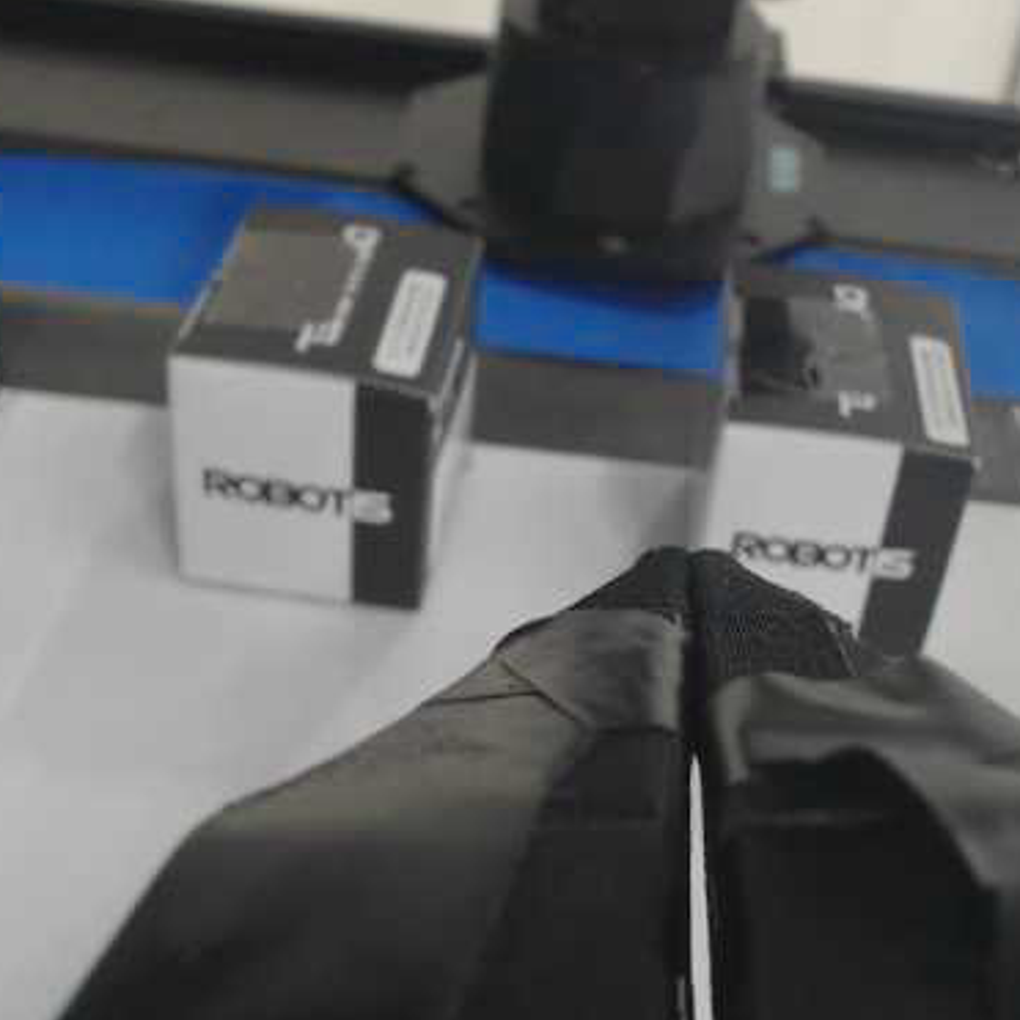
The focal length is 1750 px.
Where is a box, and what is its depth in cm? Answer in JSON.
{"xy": [320, 364], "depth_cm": 31.9}
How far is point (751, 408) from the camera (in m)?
0.330
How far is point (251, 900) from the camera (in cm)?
6.8
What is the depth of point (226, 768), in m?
0.312
